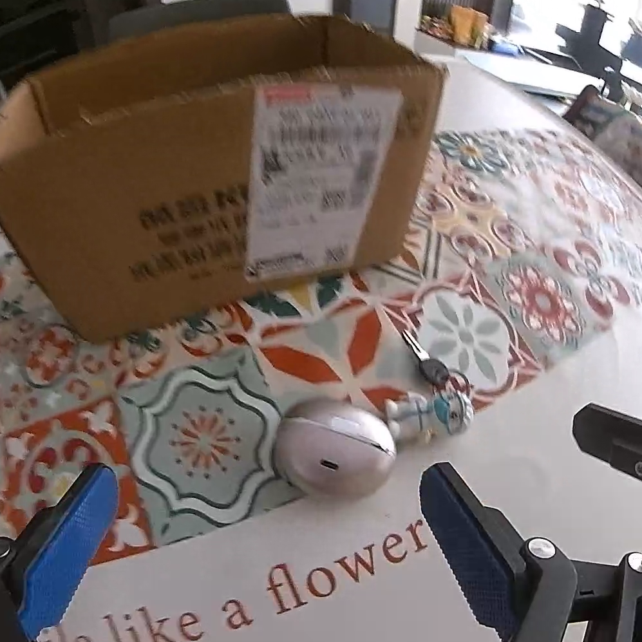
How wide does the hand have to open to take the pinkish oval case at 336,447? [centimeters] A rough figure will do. The real-world width of the pinkish oval case at 336,447 is close to 6 centimeters.
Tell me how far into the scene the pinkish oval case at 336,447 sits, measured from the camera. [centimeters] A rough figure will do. The pinkish oval case at 336,447 lies at roughly 19 centimeters from the camera.
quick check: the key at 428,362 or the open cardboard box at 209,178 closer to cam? When the key at 428,362 and the open cardboard box at 209,178 are compared by distance to the camera, the closer is the open cardboard box.
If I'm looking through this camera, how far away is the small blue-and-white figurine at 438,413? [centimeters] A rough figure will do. The range from the camera to the small blue-and-white figurine at 438,413 is 20 centimeters.
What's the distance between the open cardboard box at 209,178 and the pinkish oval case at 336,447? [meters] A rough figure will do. Taking depth into account, the open cardboard box at 209,178 and the pinkish oval case at 336,447 are 0.14 meters apart.
